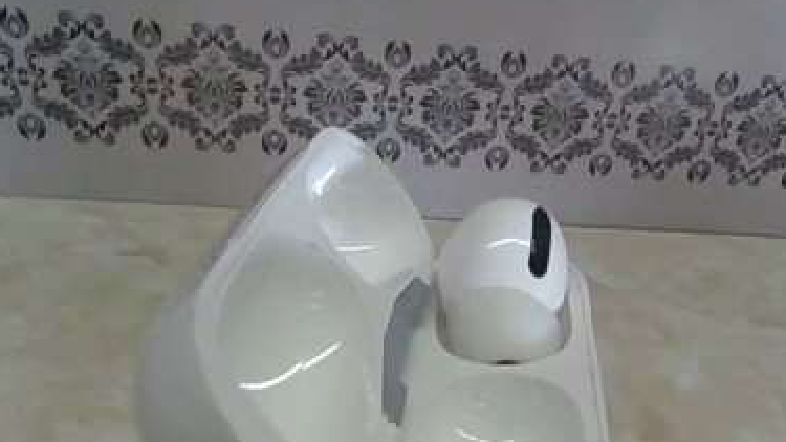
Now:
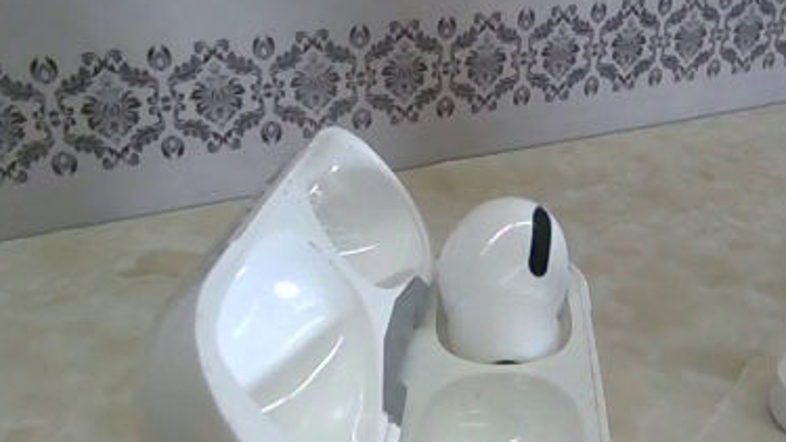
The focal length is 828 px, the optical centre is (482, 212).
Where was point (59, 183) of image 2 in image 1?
[486, 175]
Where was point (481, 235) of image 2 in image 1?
moved
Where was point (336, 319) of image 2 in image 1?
moved
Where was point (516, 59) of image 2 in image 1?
out of view
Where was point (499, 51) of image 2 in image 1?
out of view
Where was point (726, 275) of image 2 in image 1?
out of view
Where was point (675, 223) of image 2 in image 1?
out of view
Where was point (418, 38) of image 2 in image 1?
out of view
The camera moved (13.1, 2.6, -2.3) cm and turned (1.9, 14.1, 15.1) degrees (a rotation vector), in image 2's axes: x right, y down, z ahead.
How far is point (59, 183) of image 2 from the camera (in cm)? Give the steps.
In image 1: (486, 175)
Lens distortion: small
Corrected for the turn = (486, 175) rotated by (-1.9, -14.1, -15.1) degrees = (274, 229)
Disparity in x = 274 − 59 = 215 px
Pixels from centre = 274 − 482 = -208 px
Depth = (focal length × move right − pixels from centre × move ahead) ÷ disparity = (828 × 13.1 − (-208) × (-2.3)) ÷ 215 = (10846.8 − 478.4) ÷ 215 = 10368.4 ÷ 215 = 48.2 cm
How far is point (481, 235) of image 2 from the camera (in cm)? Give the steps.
In image 1: it moved, so can't triangulate
Depth ≈ 9.3 cm
